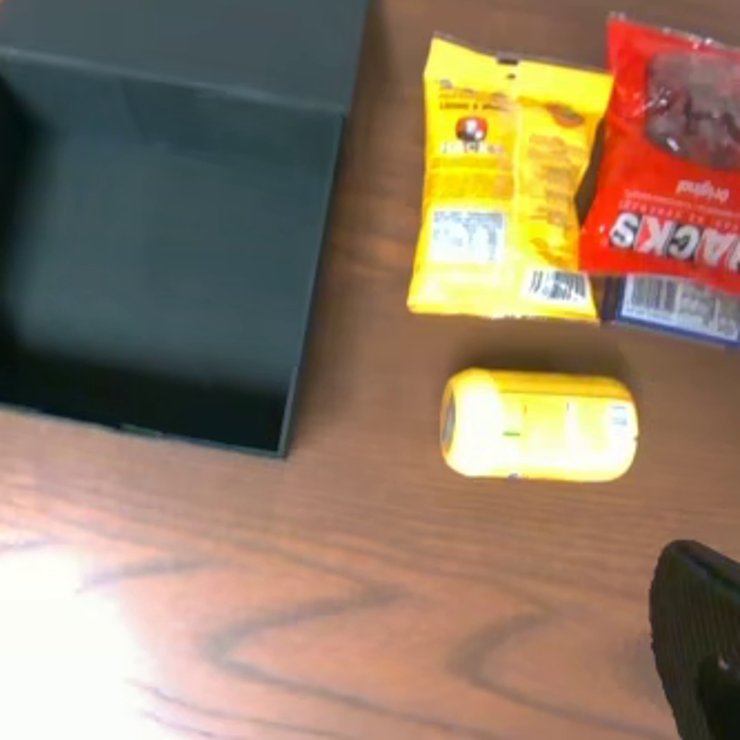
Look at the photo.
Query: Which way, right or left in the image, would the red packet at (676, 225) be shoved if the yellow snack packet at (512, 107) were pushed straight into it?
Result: right
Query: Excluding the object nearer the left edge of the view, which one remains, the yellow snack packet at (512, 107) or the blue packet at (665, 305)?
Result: the blue packet
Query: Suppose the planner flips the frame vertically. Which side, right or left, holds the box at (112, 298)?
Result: left
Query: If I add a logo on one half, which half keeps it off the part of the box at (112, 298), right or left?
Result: right
